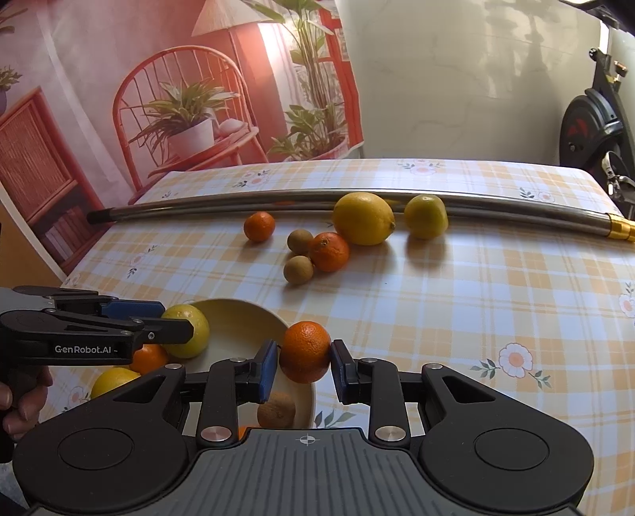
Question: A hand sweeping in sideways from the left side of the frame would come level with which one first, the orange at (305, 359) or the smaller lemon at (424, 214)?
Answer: The orange

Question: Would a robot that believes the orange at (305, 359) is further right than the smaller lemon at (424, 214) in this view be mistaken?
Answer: Yes

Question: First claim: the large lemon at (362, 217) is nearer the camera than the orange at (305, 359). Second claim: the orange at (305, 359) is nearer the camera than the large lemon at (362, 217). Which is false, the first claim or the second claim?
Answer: The first claim

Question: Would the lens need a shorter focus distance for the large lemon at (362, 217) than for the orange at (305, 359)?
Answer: No

